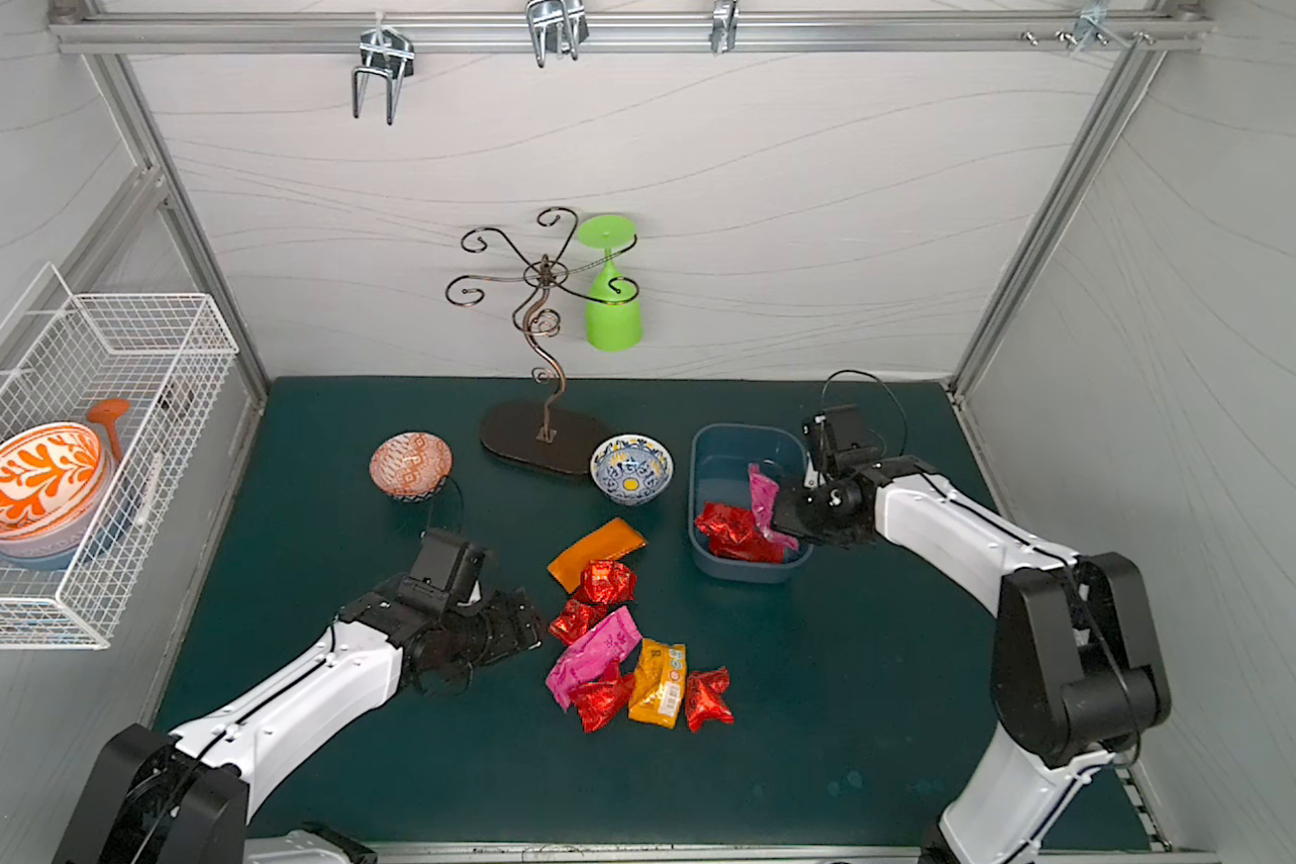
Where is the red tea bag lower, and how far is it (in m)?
(603, 699), 0.867 m
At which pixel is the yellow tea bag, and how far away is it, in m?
(659, 681), 0.879 m
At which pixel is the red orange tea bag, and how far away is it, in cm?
(605, 580), 96.8 cm
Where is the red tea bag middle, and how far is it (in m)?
(576, 615), 0.941 m
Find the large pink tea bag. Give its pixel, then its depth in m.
(611, 641), 0.907 m
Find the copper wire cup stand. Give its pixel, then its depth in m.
(545, 440), 1.148 m
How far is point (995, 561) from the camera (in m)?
0.55
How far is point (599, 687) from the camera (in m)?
0.87
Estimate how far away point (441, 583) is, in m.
0.69
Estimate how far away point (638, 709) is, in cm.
87.4
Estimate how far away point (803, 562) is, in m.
0.95
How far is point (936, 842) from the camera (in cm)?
67.9
